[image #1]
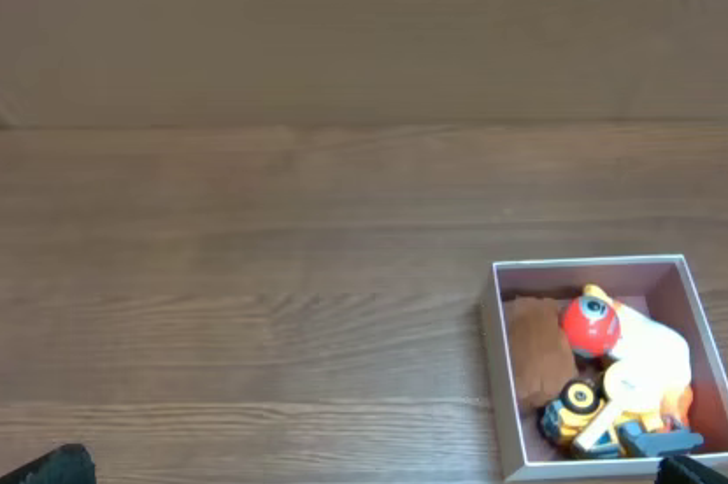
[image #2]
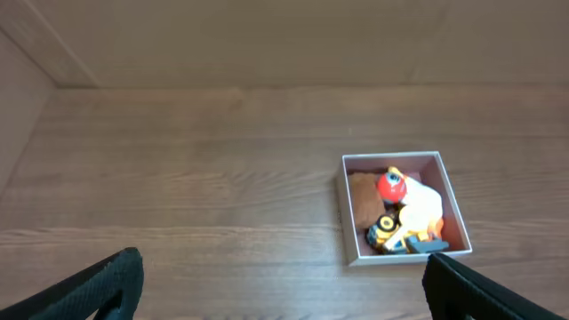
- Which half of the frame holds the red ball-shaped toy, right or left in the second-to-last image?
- right
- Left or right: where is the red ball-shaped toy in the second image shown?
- right
